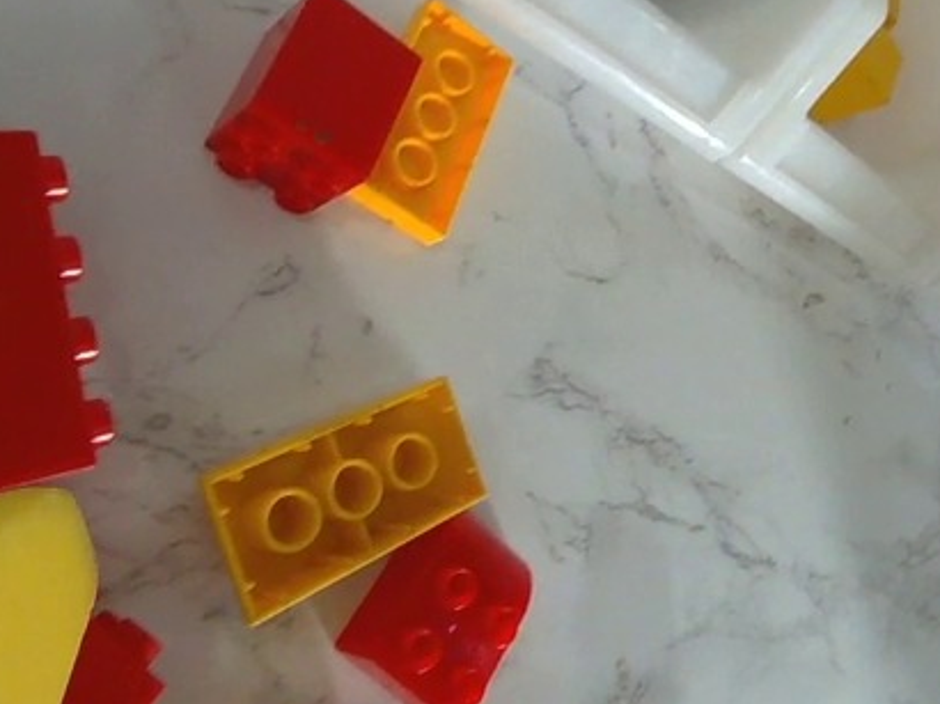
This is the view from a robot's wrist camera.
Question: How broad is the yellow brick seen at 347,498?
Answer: 3.2 centimetres

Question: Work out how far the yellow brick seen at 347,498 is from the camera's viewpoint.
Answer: 20.3 centimetres

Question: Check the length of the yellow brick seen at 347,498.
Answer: 6.3 centimetres

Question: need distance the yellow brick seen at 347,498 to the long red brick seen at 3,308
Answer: 8.3 centimetres

